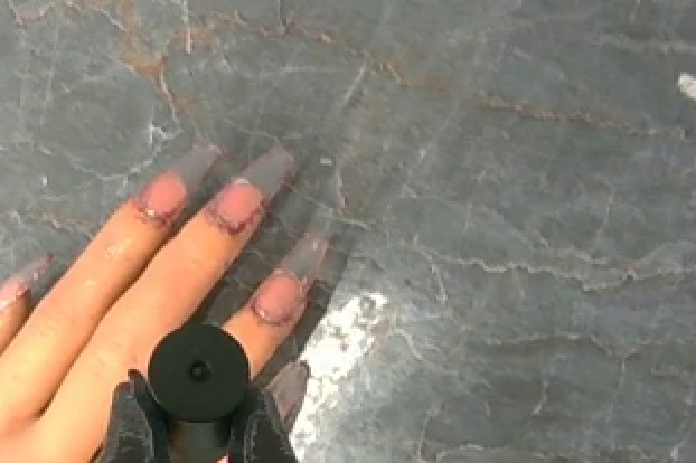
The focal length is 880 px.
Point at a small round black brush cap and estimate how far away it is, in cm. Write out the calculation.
Position in the image: (198, 374)
Edge pixels: (160, 406), (250, 378)
Span in pixels = sqrt((250 - 160)^2 + (406 - 378)^2) = 94 px
Actual span: about 1.3 cm
Distance from the camera = focal length * actual span / span in pixels = 880 * 1.3 / 94 = 12.2 cm
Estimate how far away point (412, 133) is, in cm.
20.6
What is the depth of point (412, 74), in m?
0.208
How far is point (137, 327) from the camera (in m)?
0.208
